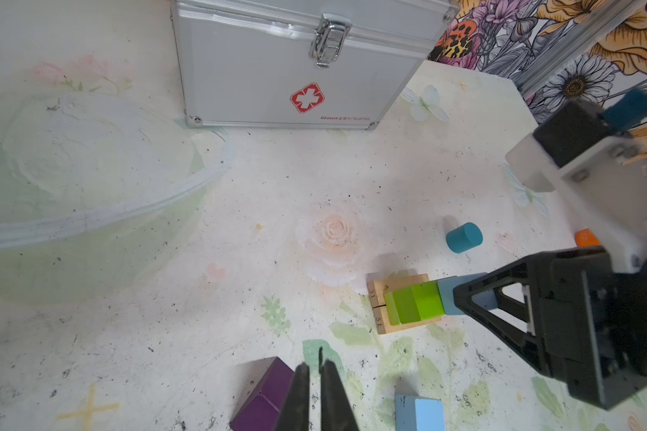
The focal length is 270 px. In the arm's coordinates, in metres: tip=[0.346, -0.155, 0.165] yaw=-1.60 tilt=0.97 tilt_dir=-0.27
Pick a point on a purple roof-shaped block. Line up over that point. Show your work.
Purple roof-shaped block: pixel (264, 401)
Spot straight below the gripper: (254, 376)
Gap right in the picture ≈ 0.003 m
Gap up in the picture ≈ -0.015 m
Picture right, in the arm's axes = (cos(yaw), sin(yaw)) = (cos(-1.60), sin(-1.60)) = (-0.029, -1.000)
Picture up, in the arm's axes = (-sin(yaw), cos(yaw)) = (1.000, -0.029)
Move = gap right · picture right + gap up · picture up = 0.003 · (-0.029, -1.000) + (-0.015) · (1.000, -0.029) = (-0.015, -0.003) m
Goal = tip + move = (0.346, -0.155) + (-0.015, -0.003) = (0.331, -0.158) m
Length of the move = √((-0.015)² + (-0.003)²) = 0.015 m
Lined up before the move (within 0.02 m)? 0.015 < 0.02, so yes
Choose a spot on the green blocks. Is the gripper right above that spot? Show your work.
Green blocks: pixel (414, 303)
Spot straight below the gripper: (254, 376)
Gap right in the picture ≈ 0.127 m
Gap up in the picture ≈ 0.053 m
Picture right, in the arm's axes = (cos(yaw), sin(yaw)) = (cos(-1.60), sin(-1.60)) = (-0.029, -1.000)
Picture up, in the arm's axes = (-sin(yaw), cos(yaw)) = (1.000, -0.029)
Move = gap right · picture right + gap up · picture up = 0.127 · (-0.029, -1.000) + 0.053 · (1.000, -0.029) = (0.049, -0.129) m
Goal = tip + move = (0.346, -0.155) + (0.049, -0.129) = (0.395, -0.284) m
Length of the move = √(0.049² + (-0.129)²) = 0.138 m
Lined up (within 0.02 m)? 0.138 ≥ 0.02, so no
